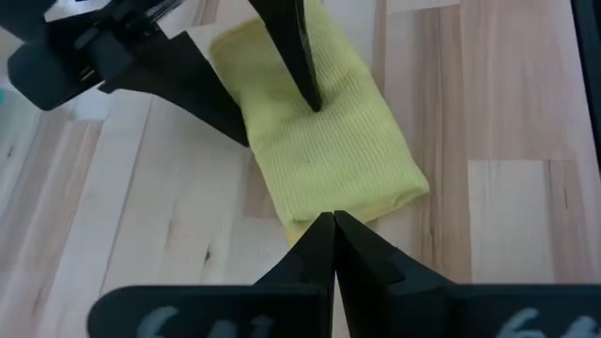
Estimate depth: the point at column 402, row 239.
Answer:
It's about 6.1 in away.
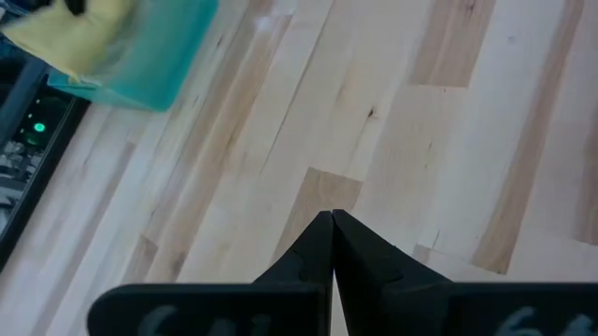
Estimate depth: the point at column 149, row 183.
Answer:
It's about 13.1 in away.
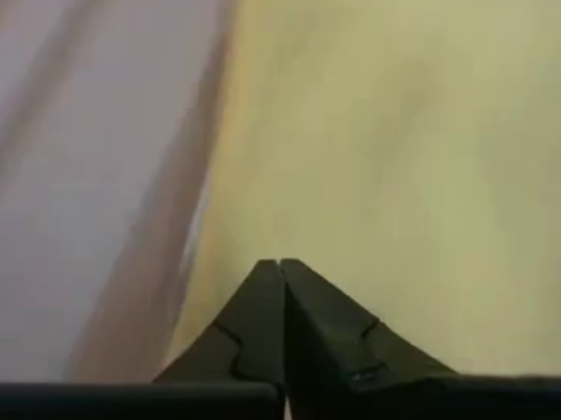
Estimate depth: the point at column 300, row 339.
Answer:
It's about 3.2 in away.
